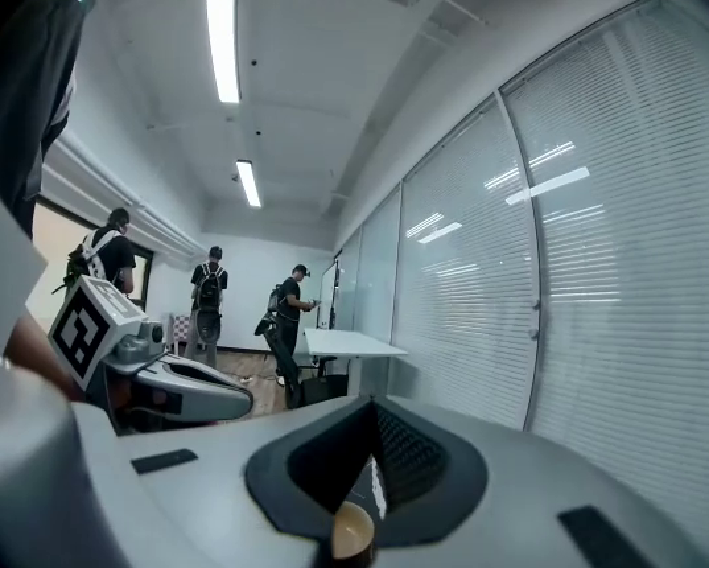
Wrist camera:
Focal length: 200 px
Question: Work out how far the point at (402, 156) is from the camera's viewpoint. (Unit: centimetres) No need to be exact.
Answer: About 184 cm from the camera.

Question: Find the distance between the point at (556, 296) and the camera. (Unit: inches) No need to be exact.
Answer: Around 18 in.

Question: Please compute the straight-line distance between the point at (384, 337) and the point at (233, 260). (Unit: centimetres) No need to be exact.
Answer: approx 416 cm

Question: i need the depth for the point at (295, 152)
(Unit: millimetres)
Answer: Approximately 2881 mm.

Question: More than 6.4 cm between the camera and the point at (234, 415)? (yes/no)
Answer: yes

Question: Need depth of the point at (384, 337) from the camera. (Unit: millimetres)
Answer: Approximately 1680 mm.

